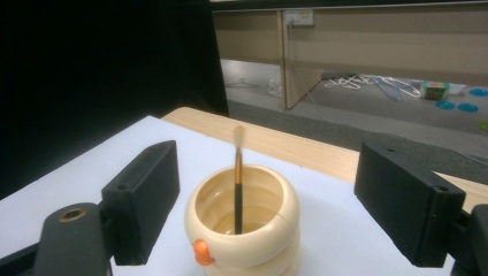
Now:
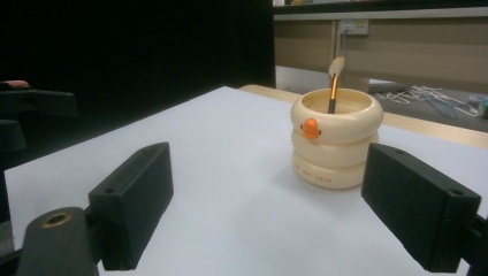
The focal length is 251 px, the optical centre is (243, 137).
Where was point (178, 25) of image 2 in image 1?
[100, 32]
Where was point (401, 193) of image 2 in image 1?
on the gripper
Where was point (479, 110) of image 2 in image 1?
[421, 91]
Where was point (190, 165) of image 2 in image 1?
hidden
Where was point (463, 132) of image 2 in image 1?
hidden
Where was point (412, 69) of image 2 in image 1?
[359, 58]
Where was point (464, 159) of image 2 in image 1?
hidden
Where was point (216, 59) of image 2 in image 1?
[155, 63]
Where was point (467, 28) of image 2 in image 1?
[405, 17]
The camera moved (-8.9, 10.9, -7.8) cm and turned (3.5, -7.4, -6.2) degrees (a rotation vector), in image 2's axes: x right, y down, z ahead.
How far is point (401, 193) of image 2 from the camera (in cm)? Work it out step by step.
Match in image 1: it moves with the camera, so can't triangulate
Depth by eye ≈ 6.7 cm
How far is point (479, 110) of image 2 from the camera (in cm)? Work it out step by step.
Match in image 1: (421, 91)
Lens distortion: small
Without the rotation = (421, 91) rotated by (-3.5, 7.4, 6.2) degrees = (477, 126)
Shift in y = 126 - 110 = 16 px
Pixels from centre = 126 - 137 = -11 px
Depth = (focal length · move down - pixels from centre · move ahead) / shift = (251 · 10.9 - (-11) · (-7.8)) / 16 = (2735.9 - 85.8) / 16 = 2650.1 / 16 = 165.6 cm
